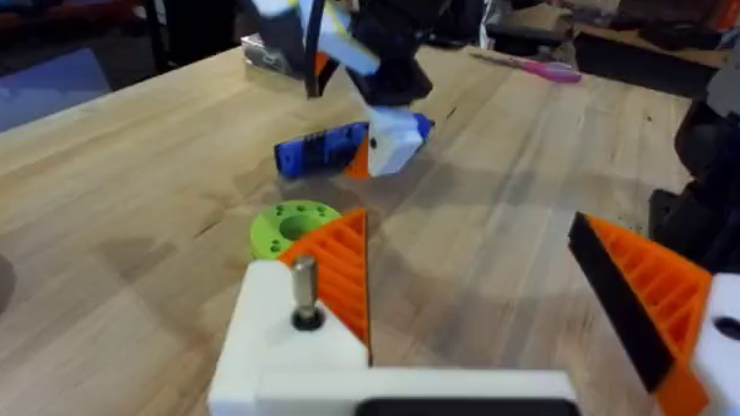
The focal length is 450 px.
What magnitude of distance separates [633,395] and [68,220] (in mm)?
501

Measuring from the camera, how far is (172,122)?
582mm

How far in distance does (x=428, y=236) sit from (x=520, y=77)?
510mm

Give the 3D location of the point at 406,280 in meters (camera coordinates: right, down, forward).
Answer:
(0.033, 0.064, 0.396)

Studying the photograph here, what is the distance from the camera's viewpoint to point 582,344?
1.178 ft

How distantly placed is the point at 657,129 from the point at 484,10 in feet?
4.14

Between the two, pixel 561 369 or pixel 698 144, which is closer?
pixel 561 369

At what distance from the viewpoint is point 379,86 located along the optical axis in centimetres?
38.2

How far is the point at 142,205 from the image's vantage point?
443 millimetres

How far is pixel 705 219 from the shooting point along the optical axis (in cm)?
39.3

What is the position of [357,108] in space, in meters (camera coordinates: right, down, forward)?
(-0.018, -0.148, 0.665)

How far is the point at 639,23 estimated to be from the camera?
67.77 inches

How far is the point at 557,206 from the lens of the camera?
0.51m

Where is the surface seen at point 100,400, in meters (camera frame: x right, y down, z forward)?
(-0.174, 0.124, 0.285)

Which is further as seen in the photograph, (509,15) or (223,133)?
(509,15)

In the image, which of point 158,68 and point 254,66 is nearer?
point 254,66

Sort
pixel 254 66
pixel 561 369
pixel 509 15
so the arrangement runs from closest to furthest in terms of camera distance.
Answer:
1. pixel 561 369
2. pixel 254 66
3. pixel 509 15

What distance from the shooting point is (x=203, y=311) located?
34.8cm

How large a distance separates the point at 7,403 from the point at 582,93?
2.791 ft

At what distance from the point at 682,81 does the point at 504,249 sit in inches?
57.97

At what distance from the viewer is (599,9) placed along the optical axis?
1.69 m

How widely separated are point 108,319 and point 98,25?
3946mm

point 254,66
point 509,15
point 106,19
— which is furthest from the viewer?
point 106,19
